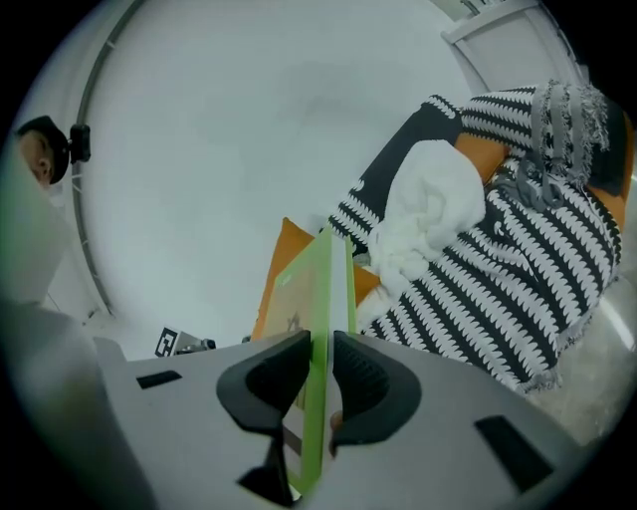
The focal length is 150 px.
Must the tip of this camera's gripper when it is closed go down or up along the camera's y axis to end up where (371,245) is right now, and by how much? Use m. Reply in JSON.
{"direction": "up", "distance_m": 0.090}

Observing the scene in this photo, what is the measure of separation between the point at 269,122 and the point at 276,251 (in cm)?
50.0

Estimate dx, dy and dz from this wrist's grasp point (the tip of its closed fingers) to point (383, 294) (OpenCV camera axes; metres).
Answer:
(0.204, 0.074, 0.359)

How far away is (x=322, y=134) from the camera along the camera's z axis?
1.545ft

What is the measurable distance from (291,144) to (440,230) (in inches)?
22.92

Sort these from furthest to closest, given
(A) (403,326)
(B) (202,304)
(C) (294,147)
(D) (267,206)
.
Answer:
(B) (202,304) → (D) (267,206) → (C) (294,147) → (A) (403,326)

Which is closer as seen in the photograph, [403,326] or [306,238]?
[403,326]

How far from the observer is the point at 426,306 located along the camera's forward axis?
36.3cm

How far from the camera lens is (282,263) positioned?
1.795 feet

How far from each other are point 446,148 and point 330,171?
1.380 feet

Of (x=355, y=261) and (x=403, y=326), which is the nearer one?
(x=403, y=326)

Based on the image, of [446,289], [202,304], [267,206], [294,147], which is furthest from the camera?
[202,304]

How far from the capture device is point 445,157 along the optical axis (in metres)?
0.339

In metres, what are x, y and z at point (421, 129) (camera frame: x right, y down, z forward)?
(0.359, -0.461, 0.395)

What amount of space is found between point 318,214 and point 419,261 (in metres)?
0.422

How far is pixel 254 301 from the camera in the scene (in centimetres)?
82.5

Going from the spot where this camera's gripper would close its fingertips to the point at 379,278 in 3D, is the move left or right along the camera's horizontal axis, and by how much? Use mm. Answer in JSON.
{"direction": "right", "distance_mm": 186}

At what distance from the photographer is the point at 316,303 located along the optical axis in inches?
4.85

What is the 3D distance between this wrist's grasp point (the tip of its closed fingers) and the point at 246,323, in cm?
105.1

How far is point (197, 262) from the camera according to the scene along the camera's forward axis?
0.697 m

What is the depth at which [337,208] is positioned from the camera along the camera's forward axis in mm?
586

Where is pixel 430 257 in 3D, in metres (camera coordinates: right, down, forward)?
(0.328, 0.006, 0.406)

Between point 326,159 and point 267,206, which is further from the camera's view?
point 267,206

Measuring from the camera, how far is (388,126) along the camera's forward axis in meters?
0.451

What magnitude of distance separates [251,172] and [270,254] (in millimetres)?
370

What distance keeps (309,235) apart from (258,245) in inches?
11.69

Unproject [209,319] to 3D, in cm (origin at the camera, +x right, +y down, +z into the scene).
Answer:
(-85.9, 47.9, 92.1)
